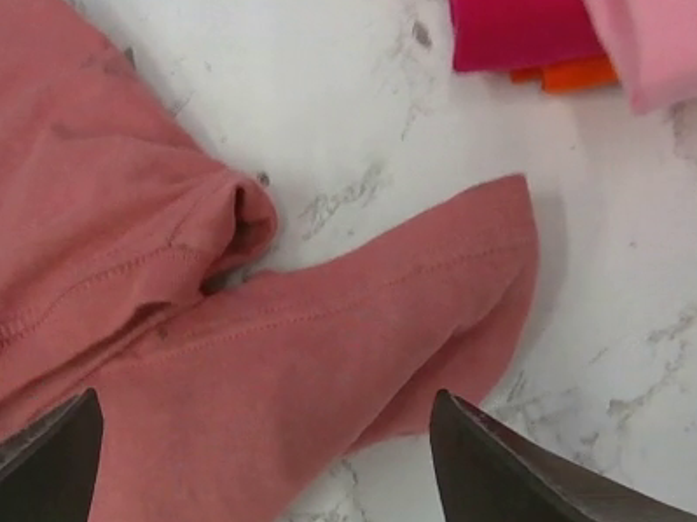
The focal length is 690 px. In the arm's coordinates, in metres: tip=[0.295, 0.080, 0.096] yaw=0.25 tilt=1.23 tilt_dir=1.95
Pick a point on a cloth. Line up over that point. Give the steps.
Cloth: pixel (9, 241)
Going straight down, the gripper lands at: (335, 451)
Error right in the picture ≈ -0.112 m
Error up in the picture ≈ 0.077 m
Picture right, in the arm's axes = (cos(yaw), sin(yaw)) = (cos(0.25), sin(0.25)) = (0.969, 0.247)
Picture up, in the arm's axes = (-sin(yaw), cos(yaw)) = (-0.247, 0.969)
Move = error right · picture right + error up · picture up = -0.112 · (0.969, 0.247) + 0.077 · (-0.247, 0.969) = (-0.128, 0.047) m
Goal = tip + move = (0.295, 0.080) + (-0.128, 0.047) = (0.167, 0.127) m
Distance to move = √((-0.128)² + 0.047²) = 0.136 m
Lined up before the move (within 0.02 m)? 0.136 ≥ 0.02, so no
